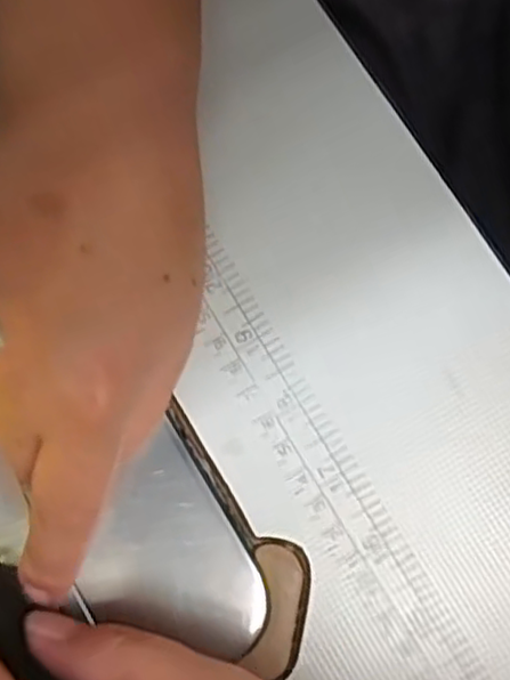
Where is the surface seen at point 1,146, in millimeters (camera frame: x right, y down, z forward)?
(-70, -54, 203)

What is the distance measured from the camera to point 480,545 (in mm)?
251

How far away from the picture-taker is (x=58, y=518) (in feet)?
0.674

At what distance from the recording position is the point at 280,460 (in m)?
0.249

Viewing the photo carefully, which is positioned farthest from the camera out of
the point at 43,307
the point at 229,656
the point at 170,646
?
the point at 229,656

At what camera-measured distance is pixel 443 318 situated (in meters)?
0.261

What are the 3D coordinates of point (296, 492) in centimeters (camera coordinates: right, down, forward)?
(1.2, 4.8, 24.8)

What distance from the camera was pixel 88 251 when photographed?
19.0cm

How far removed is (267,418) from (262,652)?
0.071m

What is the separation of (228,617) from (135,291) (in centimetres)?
11.3

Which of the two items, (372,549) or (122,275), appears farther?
(372,549)

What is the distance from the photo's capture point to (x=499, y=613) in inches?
9.76

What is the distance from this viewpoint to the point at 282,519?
24.7 centimetres

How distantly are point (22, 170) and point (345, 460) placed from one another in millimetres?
134

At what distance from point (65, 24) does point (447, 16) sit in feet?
0.916

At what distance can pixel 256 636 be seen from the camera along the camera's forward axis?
0.242 m

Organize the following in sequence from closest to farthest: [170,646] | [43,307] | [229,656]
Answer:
[43,307] < [170,646] < [229,656]

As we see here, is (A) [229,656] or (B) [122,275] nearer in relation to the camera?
(B) [122,275]

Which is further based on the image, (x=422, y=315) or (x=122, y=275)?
(x=422, y=315)

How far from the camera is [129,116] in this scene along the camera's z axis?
0.202 m

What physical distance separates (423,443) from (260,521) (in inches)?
2.31

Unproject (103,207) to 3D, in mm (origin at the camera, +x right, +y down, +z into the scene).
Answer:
(-40, -35, 194)

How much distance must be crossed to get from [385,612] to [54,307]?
0.463ft
